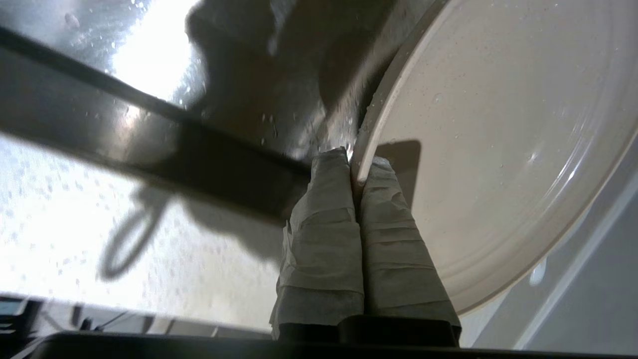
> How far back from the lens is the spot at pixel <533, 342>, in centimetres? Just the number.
38.5
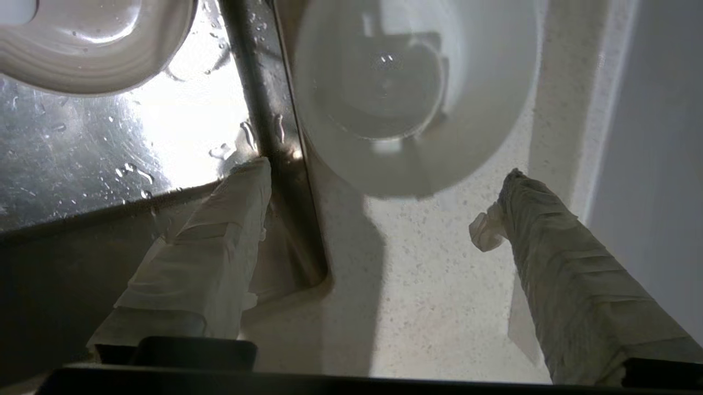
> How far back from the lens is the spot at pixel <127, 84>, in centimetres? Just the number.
31.2
